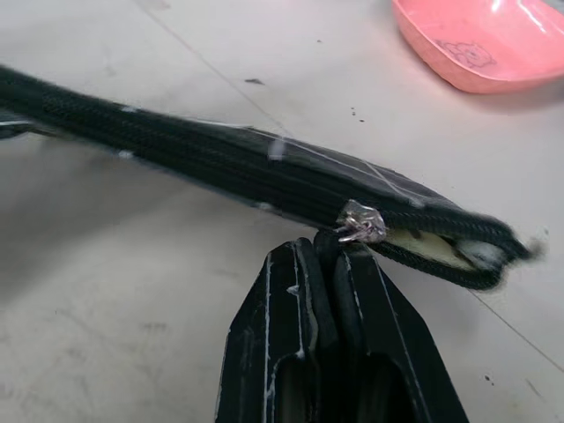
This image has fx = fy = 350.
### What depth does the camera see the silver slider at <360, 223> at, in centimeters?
approx. 8.4 centimeters

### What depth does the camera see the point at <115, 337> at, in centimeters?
approx. 13.9 centimeters

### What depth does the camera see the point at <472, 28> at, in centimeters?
approx. 28.7 centimeters

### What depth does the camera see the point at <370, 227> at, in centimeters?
approx. 8.4 centimeters

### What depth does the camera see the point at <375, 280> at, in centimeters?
approx. 7.2 centimeters

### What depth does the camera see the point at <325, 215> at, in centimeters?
approx. 8.6 centimeters

